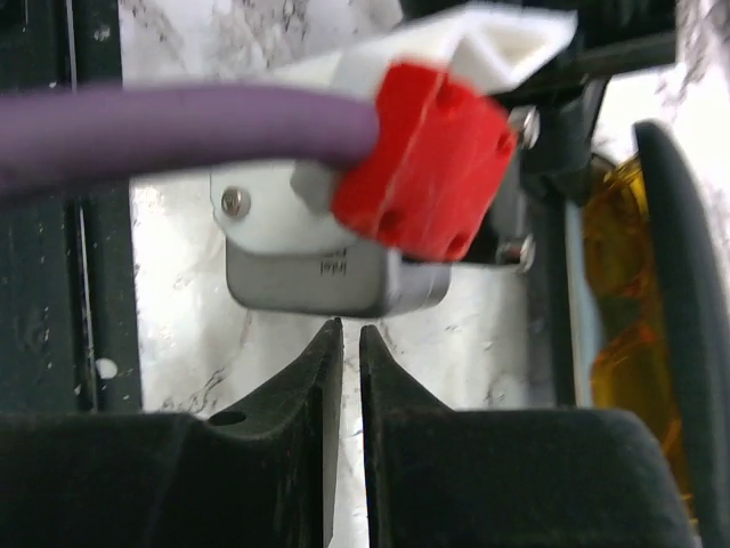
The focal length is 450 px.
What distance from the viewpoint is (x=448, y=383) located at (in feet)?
0.661

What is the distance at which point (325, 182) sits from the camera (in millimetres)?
66

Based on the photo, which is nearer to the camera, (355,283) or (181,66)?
(355,283)

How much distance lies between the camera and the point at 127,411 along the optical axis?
177 millimetres

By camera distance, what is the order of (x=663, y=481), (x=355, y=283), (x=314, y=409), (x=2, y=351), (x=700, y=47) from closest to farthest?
(x=663, y=481)
(x=355, y=283)
(x=314, y=409)
(x=2, y=351)
(x=700, y=47)

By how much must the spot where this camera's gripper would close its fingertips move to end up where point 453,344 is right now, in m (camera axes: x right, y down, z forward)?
(0.044, 0.011, 0.054)

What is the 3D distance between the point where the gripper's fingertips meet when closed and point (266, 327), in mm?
54

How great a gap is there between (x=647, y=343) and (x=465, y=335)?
0.072 metres

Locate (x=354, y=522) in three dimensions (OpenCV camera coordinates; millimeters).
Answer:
(-6, 103, 187)

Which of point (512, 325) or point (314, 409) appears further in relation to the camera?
point (512, 325)

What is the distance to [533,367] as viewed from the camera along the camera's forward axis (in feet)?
0.690

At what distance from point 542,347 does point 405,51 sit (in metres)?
0.182

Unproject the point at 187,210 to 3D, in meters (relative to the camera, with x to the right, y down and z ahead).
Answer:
(-0.076, -0.028, 0.186)

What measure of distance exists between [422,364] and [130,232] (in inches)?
5.36

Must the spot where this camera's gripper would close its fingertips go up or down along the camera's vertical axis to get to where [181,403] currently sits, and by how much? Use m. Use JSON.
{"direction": "down", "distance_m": 0.031}

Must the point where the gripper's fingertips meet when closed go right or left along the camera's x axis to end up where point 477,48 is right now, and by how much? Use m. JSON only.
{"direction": "right", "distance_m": 0.023}

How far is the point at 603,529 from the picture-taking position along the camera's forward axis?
1.10 inches

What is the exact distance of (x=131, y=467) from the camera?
32 mm

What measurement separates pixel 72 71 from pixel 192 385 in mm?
139

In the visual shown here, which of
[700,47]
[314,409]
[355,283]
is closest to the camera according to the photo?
[355,283]

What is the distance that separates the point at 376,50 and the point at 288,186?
24 millimetres

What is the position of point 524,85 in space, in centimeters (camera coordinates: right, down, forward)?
(3.5, -4.3, 9.9)

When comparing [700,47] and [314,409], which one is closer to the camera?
[314,409]

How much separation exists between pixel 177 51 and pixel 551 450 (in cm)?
21.7

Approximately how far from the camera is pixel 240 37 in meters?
0.198

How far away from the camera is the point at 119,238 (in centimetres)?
18.2

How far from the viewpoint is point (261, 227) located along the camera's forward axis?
0.076 metres
